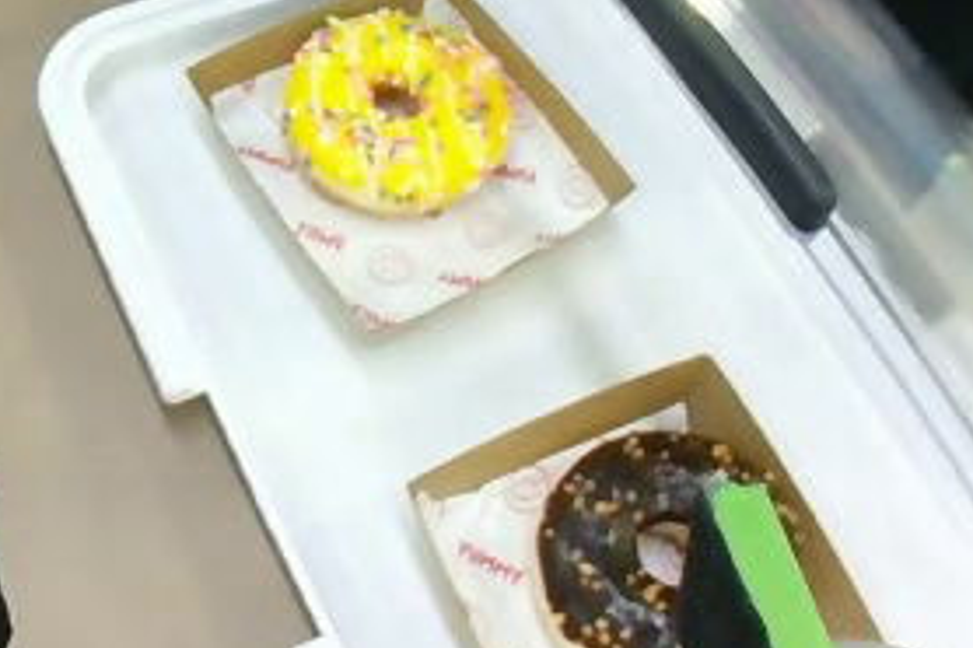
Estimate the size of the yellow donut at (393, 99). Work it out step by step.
Actual span ≈ 9.2 cm
Opposite edges: (285, 113), (509, 113)
Span in the image = 509 - 285 = 224 px
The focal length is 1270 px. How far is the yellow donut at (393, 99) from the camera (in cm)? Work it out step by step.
Depth = focal length × actual span / span in the image = 1270 × 9.2 / 224 = 52.2 cm
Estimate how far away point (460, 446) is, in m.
0.46
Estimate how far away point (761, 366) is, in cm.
48.0
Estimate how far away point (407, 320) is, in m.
0.48
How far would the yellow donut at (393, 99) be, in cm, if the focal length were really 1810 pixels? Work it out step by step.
Depth = focal length × actual span / span in the image = 1810 × 9.2 / 224 = 74.3 cm
